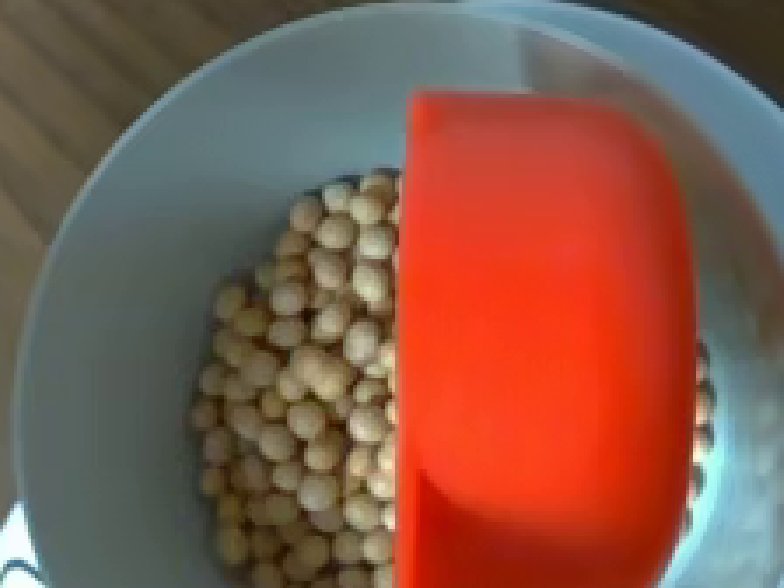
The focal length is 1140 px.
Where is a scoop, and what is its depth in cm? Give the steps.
Pixel: (544, 253)
Edge pixels: (400, 451), (687, 456)
Size in pixels = sqrt((687 - 400)^2 + (456 - 451)^2) = 287 px
Physical size ≈ 2.8 cm
Distance = focal length * physical size / size in pixels = 1140 * 2.8 / 287 = 11.1 cm
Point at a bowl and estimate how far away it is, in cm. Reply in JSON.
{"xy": [285, 117], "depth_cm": 18.2}
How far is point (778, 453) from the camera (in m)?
0.151
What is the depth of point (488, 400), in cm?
10.3
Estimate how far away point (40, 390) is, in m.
0.180
